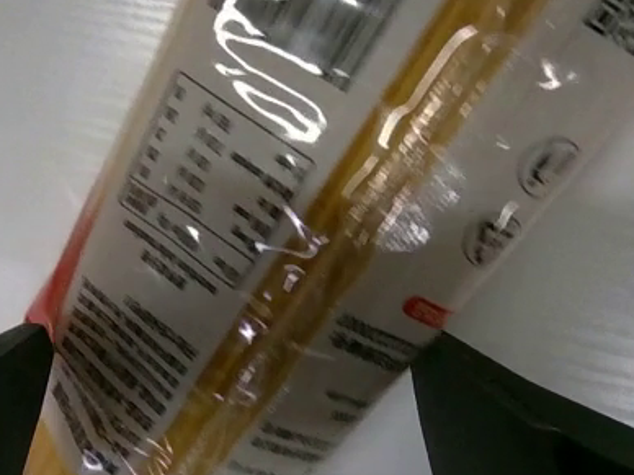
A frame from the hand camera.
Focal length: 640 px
* **the point at x=425, y=436 z-depth:** 0.140 meters
* **camera distance difference the point at x=487, y=317 vs the point at x=170, y=222:** 0.026 meters
* **depth reading for the point at x=620, y=229:** 0.133 meters
